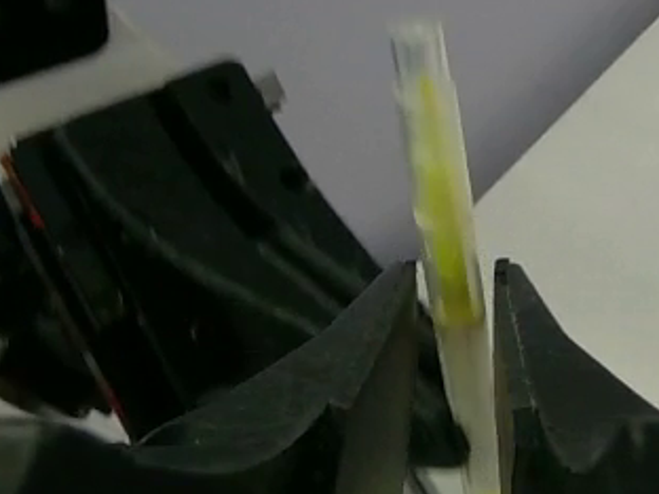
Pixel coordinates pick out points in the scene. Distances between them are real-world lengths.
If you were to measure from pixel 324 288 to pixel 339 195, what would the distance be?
594mm

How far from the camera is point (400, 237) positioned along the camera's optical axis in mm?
820

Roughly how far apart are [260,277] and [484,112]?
638 mm

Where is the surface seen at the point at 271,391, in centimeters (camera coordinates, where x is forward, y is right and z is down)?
(9.2, -0.6, 1.5)

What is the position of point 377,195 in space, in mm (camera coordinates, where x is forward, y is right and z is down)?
(799, 47, -50)

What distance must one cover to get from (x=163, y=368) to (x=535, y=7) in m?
0.66

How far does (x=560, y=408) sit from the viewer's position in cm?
8.3

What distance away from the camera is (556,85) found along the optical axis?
0.81 metres

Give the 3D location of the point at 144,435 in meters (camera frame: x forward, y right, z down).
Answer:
(0.079, -0.016, 0.017)

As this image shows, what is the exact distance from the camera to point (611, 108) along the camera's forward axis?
71.0 cm

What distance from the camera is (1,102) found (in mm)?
225

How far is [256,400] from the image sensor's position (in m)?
0.09

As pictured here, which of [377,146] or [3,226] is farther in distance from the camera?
[377,146]

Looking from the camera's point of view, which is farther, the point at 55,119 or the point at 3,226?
the point at 3,226

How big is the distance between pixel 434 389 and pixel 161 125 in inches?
3.92

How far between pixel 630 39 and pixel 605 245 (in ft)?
1.04

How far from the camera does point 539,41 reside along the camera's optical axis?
2.579 feet

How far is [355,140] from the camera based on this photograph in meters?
0.78

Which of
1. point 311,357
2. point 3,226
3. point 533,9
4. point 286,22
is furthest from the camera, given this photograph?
point 533,9

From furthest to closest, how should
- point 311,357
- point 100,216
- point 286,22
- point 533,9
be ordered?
point 533,9 > point 286,22 > point 100,216 > point 311,357

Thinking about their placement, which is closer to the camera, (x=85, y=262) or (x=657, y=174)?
(x=85, y=262)

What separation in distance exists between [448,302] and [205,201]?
0.271 feet

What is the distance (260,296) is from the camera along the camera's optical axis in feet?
0.64
